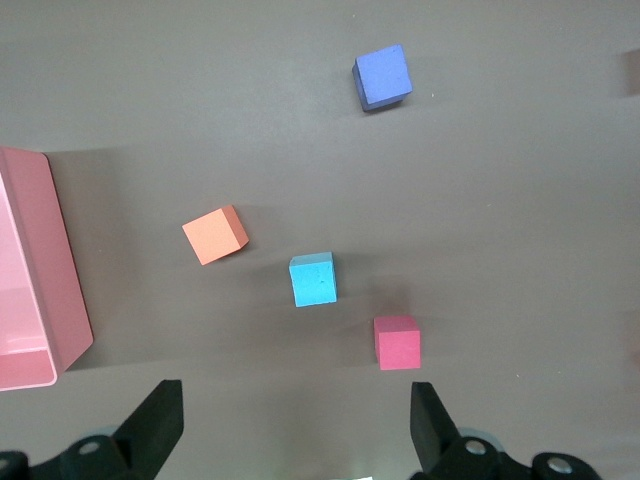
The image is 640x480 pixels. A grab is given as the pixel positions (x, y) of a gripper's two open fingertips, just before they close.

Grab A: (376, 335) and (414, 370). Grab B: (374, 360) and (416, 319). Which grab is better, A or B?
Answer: B

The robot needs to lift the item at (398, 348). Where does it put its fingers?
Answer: [[369, 342], [422, 339]]

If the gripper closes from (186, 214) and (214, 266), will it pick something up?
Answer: Yes

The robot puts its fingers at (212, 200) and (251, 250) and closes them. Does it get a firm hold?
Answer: Yes

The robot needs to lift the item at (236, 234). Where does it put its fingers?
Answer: [[204, 205], [240, 256]]

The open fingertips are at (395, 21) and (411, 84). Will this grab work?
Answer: No

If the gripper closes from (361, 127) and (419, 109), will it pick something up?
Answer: No

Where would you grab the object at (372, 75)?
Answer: [[351, 89], [409, 71]]

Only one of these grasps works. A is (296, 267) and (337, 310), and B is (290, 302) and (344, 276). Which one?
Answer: B

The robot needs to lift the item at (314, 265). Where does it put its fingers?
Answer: [[287, 281], [341, 274]]

